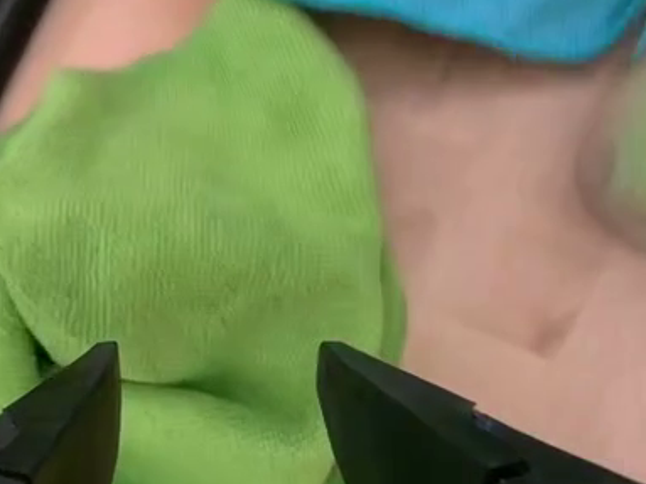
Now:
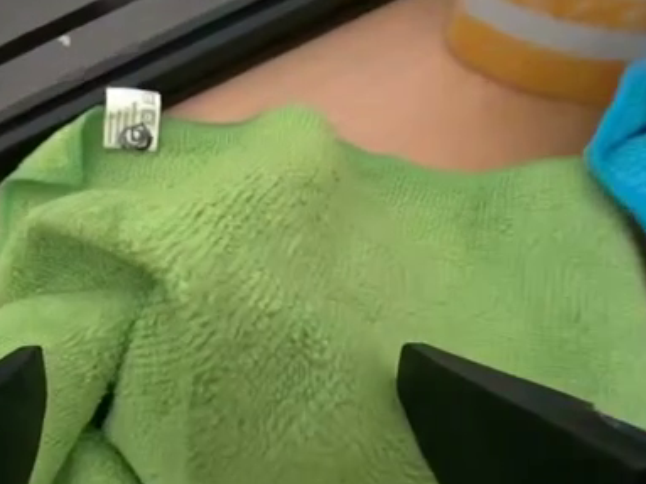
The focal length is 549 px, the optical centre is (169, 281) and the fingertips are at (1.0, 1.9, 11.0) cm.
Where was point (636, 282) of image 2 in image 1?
[308, 34]
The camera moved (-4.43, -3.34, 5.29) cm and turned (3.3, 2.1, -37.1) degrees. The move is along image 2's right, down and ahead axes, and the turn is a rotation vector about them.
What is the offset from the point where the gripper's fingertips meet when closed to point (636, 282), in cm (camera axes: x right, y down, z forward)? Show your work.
In image 1: (308, 34)
Lens distortion: small
With the camera's turn undone = (308, 34) rotated by (-3.3, -2.1, 37.1) degrees = (393, 194)
Shift in x = 393 - 636 = -243 px
Pixels from centre = 393 - 169 = 224 px
Depth = (focal length * move right - pixels from centre * move ahead) / shift = (549 * (-4.43) - 224 * 5.29) / (-243) = (-2432.07 - 1184.96) / (-243) = -3617.03 / (-243) = 14.9 cm
Right of the camera ~ 12.9 cm
Down from the camera ~ 0.0 cm
Offset = (right, down, depth) - fingertips = (12.9, 0.0, 14.9) - (1.0, 1.9, 11.0) = (11.9, -1.9, 3.9) cm
Would the fingertips close on that exact spot? no
